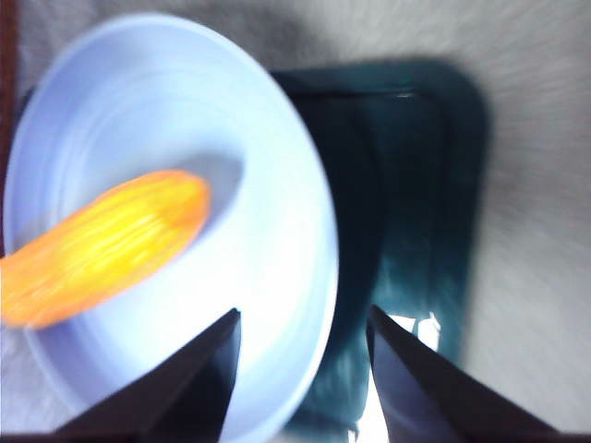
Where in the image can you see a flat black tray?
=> (406, 185)
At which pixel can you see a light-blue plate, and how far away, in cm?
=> (269, 185), 18.4 cm
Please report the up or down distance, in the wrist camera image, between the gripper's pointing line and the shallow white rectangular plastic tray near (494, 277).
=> I don't see a shallow white rectangular plastic tray.
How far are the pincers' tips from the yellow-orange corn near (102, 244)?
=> 10.3 cm.
